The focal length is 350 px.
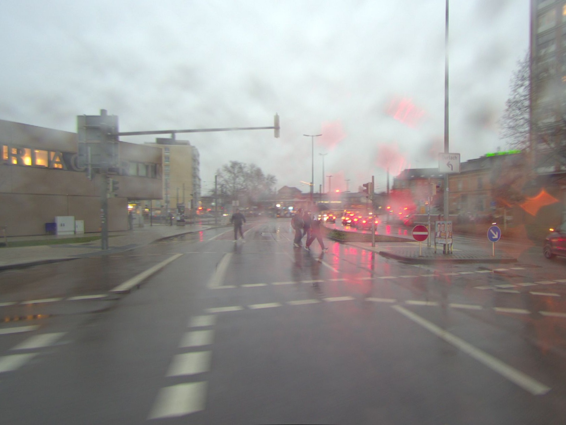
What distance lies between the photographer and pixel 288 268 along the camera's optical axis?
16.9m

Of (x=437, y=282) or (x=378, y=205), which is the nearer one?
(x=437, y=282)

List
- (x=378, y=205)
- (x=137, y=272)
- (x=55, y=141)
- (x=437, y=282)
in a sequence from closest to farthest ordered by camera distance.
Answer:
(x=137, y=272)
(x=437, y=282)
(x=378, y=205)
(x=55, y=141)

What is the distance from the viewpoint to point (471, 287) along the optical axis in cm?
1160

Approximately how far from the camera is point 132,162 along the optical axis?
3210 cm

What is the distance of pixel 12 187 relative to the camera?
2456 centimetres

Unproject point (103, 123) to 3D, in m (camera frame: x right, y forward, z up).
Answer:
(-8.24, 16.49, 3.95)

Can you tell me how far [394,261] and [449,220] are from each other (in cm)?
240

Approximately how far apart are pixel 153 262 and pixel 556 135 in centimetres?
2876

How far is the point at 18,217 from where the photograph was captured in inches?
980

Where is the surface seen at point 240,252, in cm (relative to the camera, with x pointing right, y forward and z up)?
(-228, 1912, -209)

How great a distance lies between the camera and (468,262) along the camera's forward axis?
13024mm

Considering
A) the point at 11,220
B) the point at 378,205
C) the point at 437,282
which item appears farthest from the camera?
the point at 11,220

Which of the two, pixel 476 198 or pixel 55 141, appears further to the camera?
pixel 55 141

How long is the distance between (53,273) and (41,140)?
9.32m

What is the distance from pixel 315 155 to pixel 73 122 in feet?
185

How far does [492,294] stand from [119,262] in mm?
12889

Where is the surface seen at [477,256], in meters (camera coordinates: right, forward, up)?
(7.39, 12.90, -1.62)

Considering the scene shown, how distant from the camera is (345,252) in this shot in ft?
43.5

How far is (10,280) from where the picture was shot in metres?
24.3

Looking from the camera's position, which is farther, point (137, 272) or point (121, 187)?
point (121, 187)

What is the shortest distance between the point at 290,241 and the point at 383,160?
6275 millimetres

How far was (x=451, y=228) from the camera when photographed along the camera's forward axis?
12.1 metres
